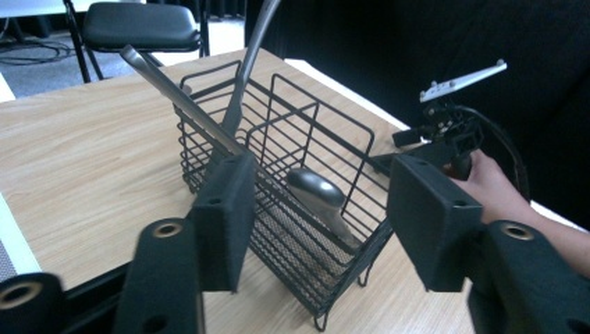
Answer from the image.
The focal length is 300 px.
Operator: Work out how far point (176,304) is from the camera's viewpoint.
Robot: 4.8 cm
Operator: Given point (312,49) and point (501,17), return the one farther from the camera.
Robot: point (312,49)
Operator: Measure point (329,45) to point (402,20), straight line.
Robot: 40.9 cm
